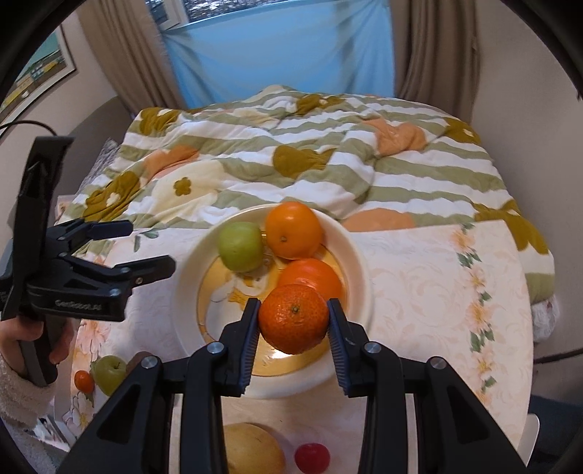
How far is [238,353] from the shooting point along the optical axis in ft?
0.234

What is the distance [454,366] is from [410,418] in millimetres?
67

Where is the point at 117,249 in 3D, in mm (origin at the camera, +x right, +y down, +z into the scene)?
(-319, 0, 318)

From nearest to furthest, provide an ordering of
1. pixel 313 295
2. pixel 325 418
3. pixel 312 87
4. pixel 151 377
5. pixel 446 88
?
pixel 151 377, pixel 313 295, pixel 325 418, pixel 446 88, pixel 312 87

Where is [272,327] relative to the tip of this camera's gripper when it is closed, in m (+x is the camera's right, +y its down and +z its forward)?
(-0.011, 0.000, -0.031)

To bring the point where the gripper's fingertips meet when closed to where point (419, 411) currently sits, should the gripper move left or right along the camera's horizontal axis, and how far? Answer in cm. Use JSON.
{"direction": "right", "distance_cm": 4.2}

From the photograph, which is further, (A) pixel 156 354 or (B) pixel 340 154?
(B) pixel 340 154

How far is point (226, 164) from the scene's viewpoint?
2.069 ft

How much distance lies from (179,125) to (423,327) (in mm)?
980

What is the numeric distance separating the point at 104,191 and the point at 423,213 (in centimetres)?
117.7

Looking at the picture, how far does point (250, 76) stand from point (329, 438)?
153.5 cm

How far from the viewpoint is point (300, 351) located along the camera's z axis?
105mm

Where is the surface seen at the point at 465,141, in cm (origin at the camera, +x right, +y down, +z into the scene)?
(66.0, -41.3, 58.8)

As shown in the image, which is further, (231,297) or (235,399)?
(231,297)

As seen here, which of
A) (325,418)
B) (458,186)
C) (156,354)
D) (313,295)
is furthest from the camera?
(458,186)

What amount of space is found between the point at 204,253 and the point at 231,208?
0.339m

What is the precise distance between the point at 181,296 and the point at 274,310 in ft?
0.538

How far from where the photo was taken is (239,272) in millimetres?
247

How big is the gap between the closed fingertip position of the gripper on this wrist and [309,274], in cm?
5.8

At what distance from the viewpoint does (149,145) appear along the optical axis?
790mm

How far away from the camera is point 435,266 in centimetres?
21.7

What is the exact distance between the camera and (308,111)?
83.1 cm

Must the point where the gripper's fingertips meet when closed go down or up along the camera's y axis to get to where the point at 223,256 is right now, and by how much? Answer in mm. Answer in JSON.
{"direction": "up", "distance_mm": 30}

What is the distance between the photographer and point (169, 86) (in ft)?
3.077

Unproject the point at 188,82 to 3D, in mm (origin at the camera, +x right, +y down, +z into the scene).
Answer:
(-685, -1102, 1049)

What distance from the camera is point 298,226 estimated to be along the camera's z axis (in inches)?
8.15

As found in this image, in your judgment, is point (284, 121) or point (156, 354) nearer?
point (156, 354)
